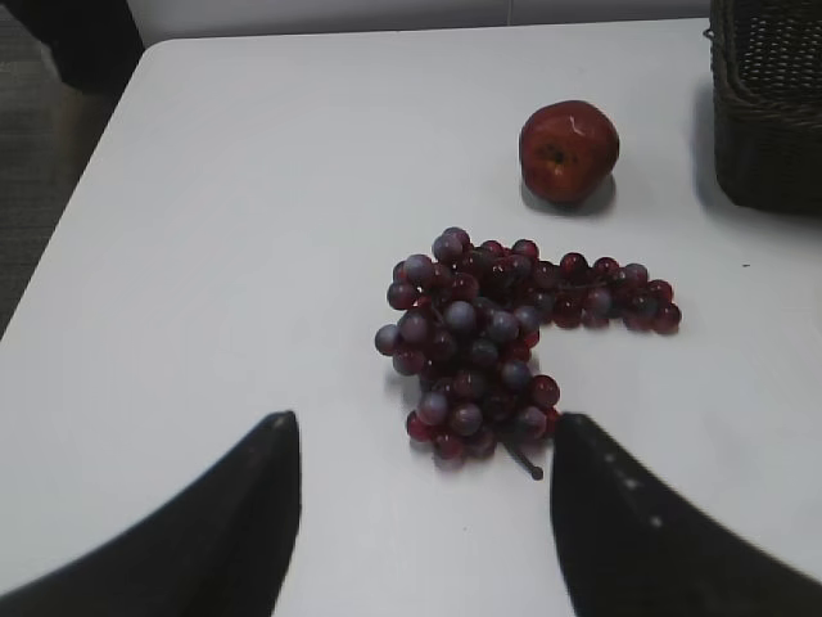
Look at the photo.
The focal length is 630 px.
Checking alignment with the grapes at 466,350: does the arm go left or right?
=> right
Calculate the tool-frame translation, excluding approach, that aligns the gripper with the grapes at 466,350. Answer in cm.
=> right 2.5 centimeters; down 7.8 centimeters
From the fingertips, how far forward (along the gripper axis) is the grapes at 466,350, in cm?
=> roughly 20.9 centimeters
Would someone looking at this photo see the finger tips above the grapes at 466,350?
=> no
